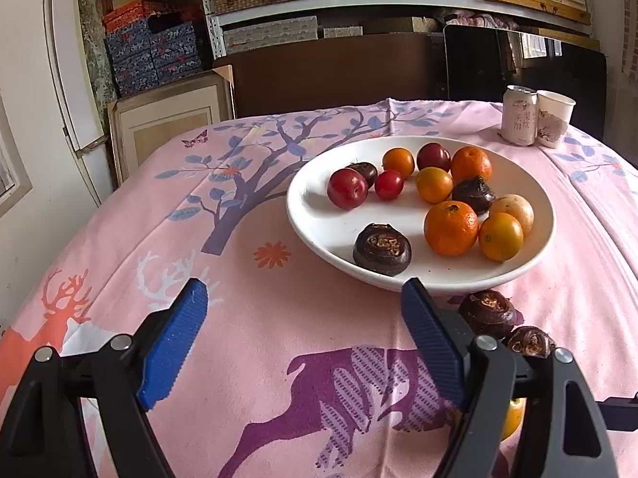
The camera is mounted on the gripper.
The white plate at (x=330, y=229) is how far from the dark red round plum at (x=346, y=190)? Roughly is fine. 0.04 m
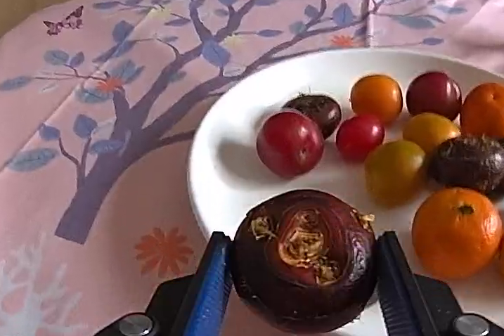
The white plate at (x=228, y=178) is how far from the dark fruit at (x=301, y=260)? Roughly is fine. 0.14 m
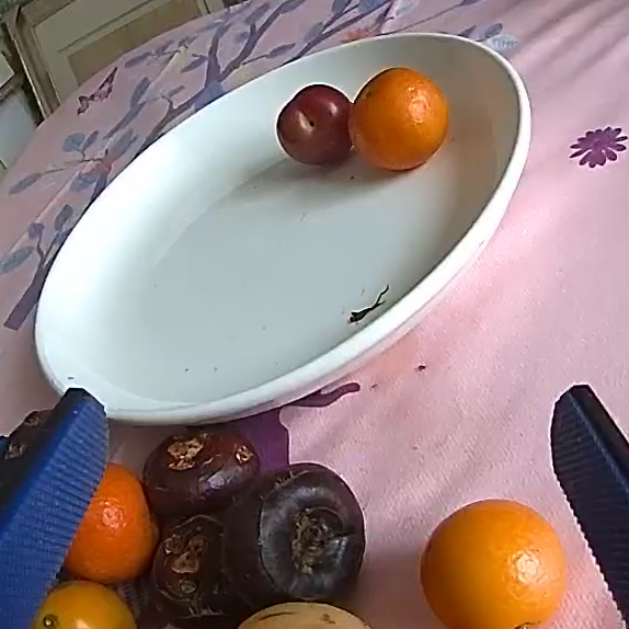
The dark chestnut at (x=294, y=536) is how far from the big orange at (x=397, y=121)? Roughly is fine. 0.18 m
